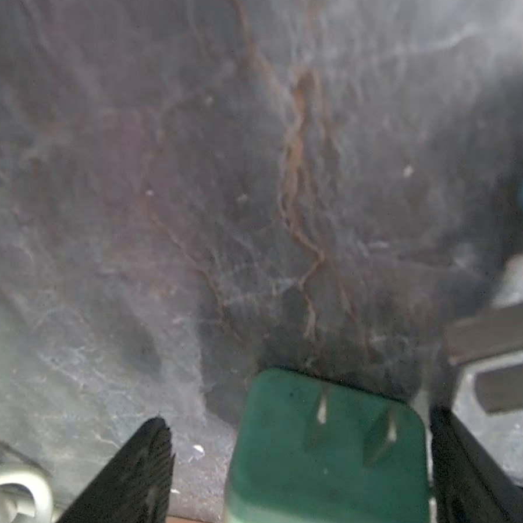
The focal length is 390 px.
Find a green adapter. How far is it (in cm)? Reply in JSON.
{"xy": [326, 469], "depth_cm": 8.3}
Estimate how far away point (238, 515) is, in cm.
8.4
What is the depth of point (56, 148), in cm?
6.6
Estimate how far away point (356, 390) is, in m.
0.092
